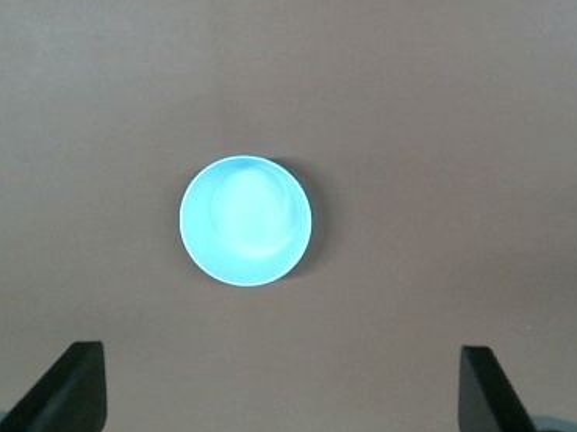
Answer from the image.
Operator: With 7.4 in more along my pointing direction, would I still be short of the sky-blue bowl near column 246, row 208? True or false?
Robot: True
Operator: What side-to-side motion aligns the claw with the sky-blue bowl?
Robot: Left 2.5 in
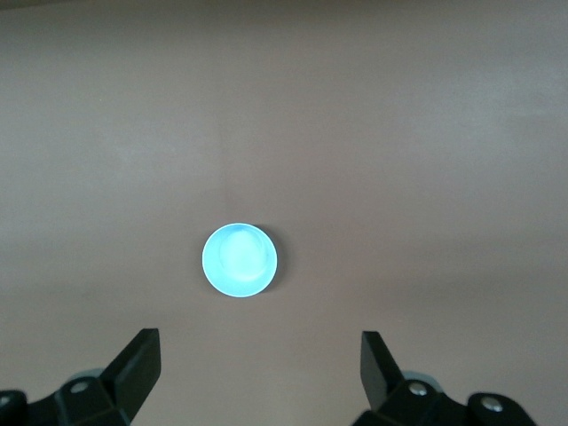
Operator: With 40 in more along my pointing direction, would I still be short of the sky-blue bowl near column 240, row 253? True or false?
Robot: False
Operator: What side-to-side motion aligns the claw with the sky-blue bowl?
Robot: Left 2.5 in
